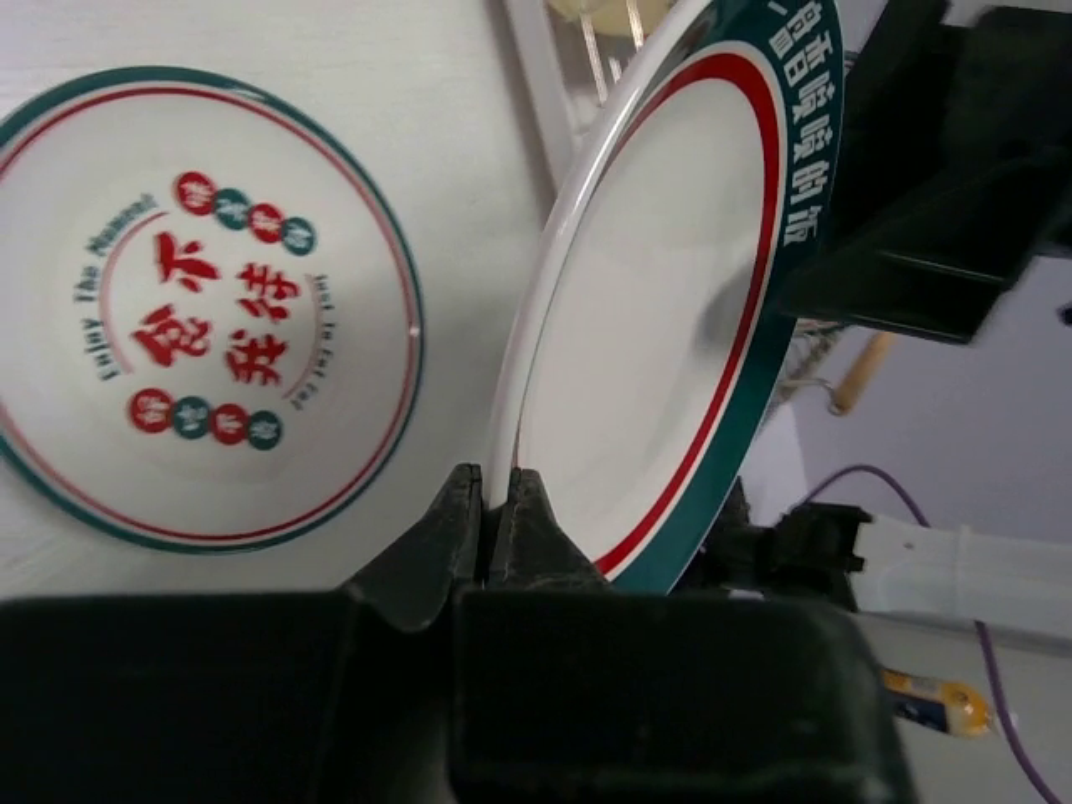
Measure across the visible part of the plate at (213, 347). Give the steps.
True span ≈ 20.7 cm
Edges: (211, 74), (211, 550)
Span in pixels = 550 - 74 = 476 px
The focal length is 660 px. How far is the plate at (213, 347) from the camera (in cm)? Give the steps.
Distance from the camera = focal length × true span / span in pixels = 660 × 20.7 / 476 = 28.7 cm
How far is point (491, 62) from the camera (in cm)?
42.6
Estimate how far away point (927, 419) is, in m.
0.743
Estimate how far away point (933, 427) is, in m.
0.742
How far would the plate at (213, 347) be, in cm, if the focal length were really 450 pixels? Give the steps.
Distance from the camera = focal length × true span / span in pixels = 450 × 20.7 / 476 = 19.6 cm
